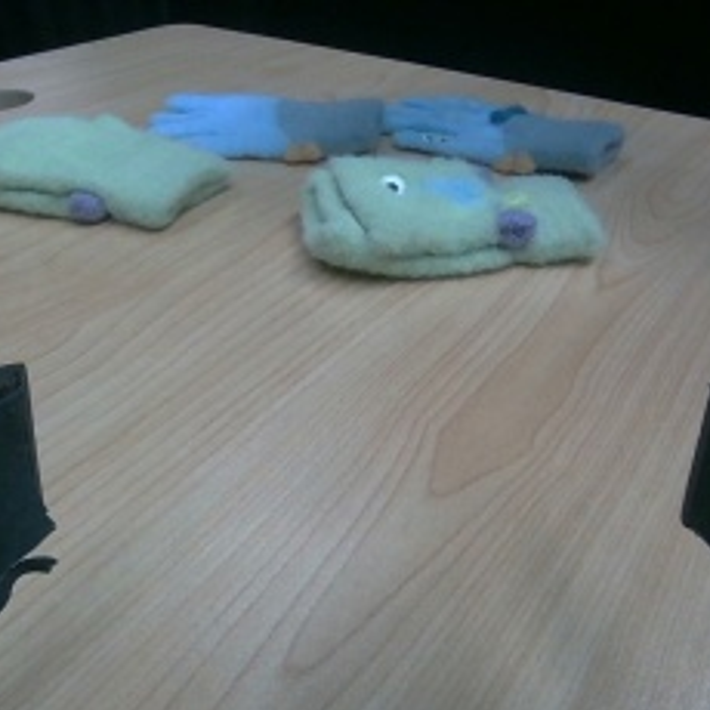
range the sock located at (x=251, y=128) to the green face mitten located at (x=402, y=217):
15 cm
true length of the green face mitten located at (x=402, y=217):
12 cm
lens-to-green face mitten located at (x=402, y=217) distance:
25 cm
